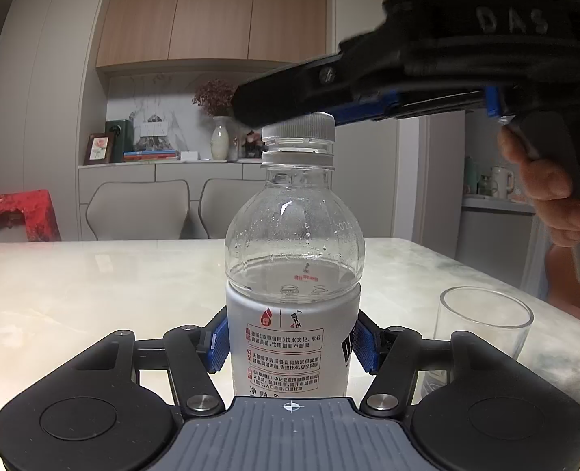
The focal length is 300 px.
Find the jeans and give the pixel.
not in the image
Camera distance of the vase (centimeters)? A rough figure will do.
148 cm
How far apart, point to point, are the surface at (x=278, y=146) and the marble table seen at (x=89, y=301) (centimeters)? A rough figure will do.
36 cm
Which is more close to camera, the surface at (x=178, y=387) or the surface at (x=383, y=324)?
the surface at (x=178, y=387)
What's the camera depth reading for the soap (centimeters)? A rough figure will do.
not in view
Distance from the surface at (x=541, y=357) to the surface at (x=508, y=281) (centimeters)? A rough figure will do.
206 cm
